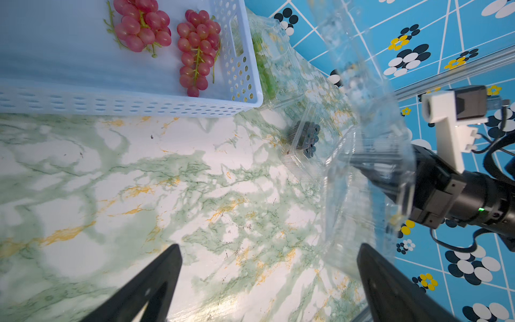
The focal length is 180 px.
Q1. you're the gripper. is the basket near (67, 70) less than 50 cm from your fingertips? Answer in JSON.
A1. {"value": true}

